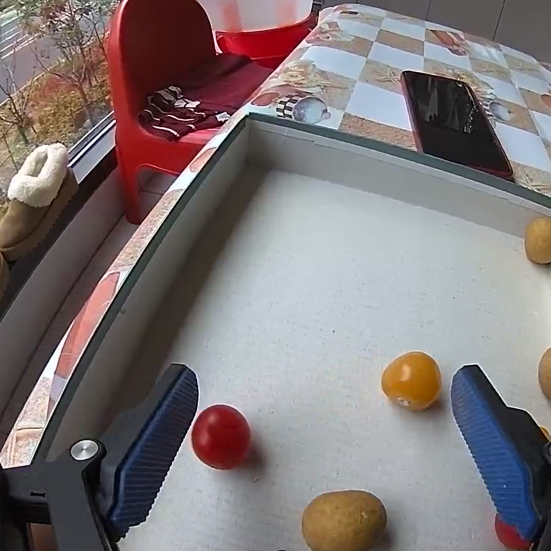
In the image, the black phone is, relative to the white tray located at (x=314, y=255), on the right.
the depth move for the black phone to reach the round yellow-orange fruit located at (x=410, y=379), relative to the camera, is closer
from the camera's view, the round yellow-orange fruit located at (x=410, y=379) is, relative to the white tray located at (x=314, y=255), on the right.
